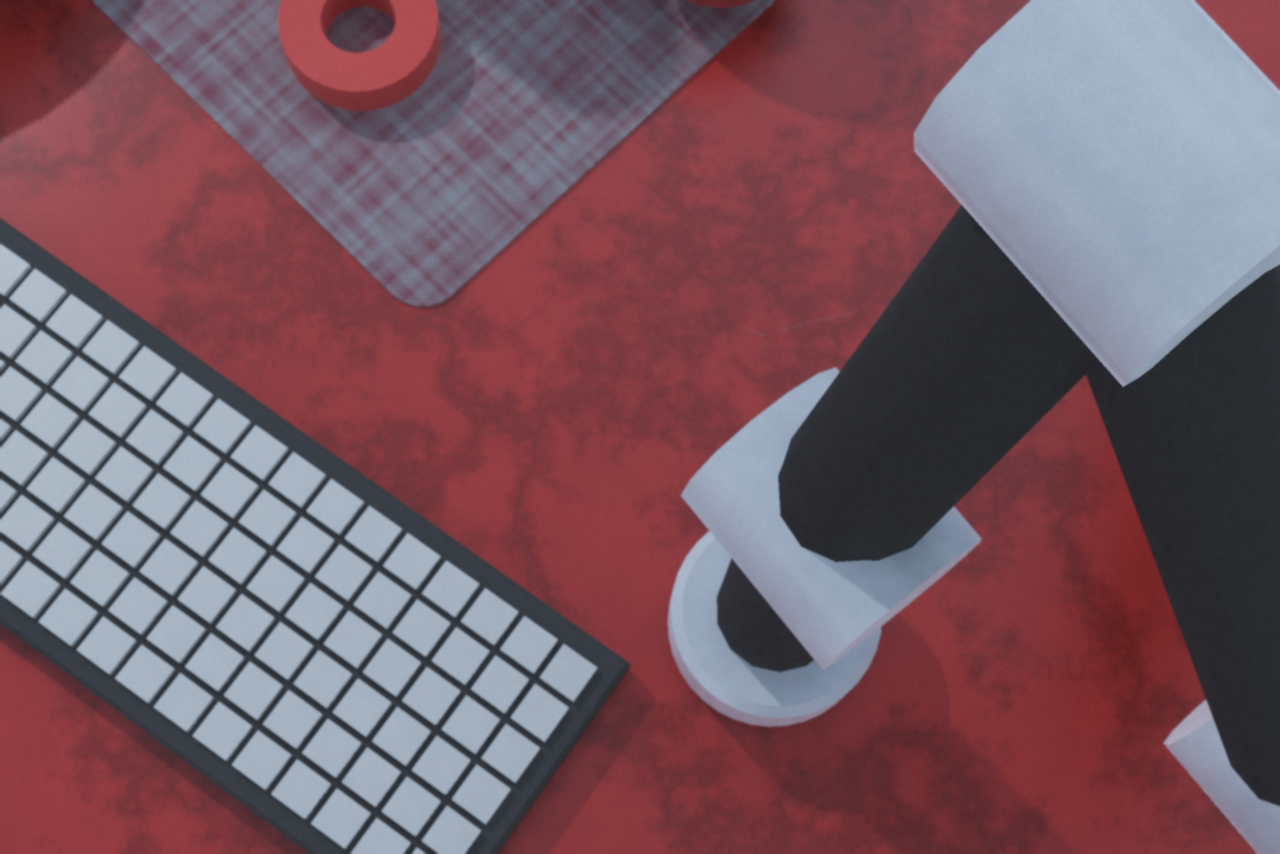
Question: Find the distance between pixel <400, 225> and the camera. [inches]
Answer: That's 31 inches.

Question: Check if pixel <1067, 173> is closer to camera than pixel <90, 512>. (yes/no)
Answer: yes

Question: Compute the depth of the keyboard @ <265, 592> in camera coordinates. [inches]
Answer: I'd estimate 29 inches.

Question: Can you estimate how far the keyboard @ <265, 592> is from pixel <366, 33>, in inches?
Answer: Roughly 10 inches in a straight line.

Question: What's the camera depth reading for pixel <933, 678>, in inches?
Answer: It's 30 inches away.

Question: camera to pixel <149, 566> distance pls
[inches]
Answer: Close to 29 inches.

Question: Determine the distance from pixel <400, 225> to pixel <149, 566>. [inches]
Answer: Around 7 inches, point to point.

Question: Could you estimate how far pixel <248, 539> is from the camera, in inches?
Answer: About 29 inches.

